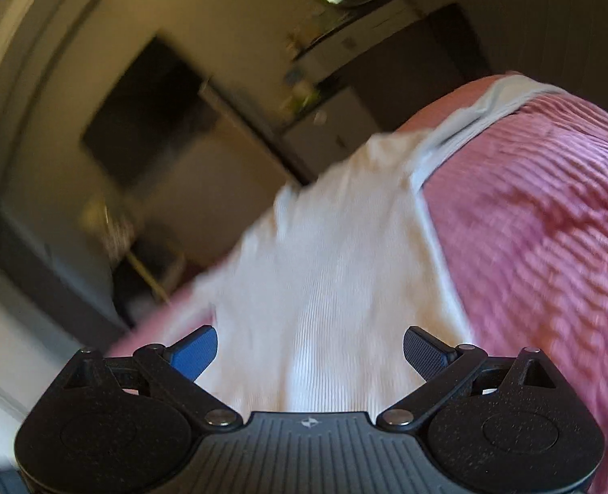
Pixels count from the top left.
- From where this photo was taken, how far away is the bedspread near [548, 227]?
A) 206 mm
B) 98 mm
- A)
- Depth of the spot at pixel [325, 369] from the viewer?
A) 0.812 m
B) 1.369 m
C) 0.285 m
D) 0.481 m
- C)
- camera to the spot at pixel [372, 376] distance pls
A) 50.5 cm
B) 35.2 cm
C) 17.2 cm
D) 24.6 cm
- D)
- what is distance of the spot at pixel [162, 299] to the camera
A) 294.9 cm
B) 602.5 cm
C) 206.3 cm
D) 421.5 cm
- C)
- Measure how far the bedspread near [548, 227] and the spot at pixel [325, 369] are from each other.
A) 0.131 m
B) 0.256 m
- B)
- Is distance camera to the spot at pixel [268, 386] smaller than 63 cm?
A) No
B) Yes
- B)
